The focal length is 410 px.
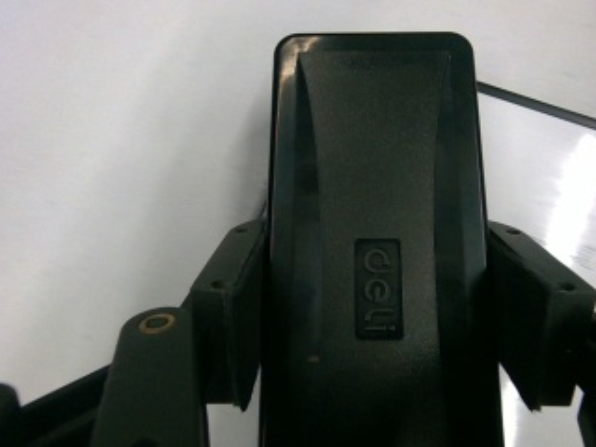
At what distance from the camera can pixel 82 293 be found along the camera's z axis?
5.35 inches

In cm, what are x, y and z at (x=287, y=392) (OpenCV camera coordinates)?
(-0.2, 3.2, 7.6)

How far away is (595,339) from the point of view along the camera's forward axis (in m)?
0.06

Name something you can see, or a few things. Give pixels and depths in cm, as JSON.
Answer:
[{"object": "black oblong case", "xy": [375, 187], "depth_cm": 8.2}]

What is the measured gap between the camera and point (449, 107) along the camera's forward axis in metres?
0.08

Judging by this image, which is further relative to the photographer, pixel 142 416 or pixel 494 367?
pixel 494 367

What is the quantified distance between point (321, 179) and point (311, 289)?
2.2 cm

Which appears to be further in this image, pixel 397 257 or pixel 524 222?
pixel 524 222

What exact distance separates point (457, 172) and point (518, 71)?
73 millimetres

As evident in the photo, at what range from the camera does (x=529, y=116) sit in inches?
4.72

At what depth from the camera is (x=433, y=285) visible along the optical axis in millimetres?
77

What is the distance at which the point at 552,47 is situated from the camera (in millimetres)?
127

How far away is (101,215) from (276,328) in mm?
90

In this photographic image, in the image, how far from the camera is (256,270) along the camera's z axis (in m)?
0.08

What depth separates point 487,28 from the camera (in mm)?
132

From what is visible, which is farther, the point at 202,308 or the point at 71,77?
the point at 71,77

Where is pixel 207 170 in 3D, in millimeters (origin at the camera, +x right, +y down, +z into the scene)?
(-29, -18, 138)

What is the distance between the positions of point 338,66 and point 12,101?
0.427 ft
